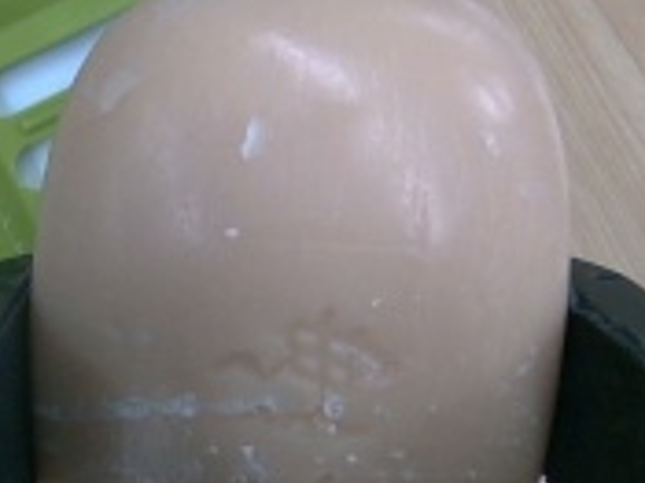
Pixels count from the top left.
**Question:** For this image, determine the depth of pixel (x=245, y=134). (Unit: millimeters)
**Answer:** 65 millimeters.

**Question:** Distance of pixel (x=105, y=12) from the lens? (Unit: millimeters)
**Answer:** 172 millimeters.

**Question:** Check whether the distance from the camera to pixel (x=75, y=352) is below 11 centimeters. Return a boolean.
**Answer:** True

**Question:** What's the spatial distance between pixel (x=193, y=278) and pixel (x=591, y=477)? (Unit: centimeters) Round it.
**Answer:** 5 centimeters.

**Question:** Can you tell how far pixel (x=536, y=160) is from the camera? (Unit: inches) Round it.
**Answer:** 3 inches.

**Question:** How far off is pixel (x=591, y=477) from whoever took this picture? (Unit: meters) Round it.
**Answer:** 0.08 meters.

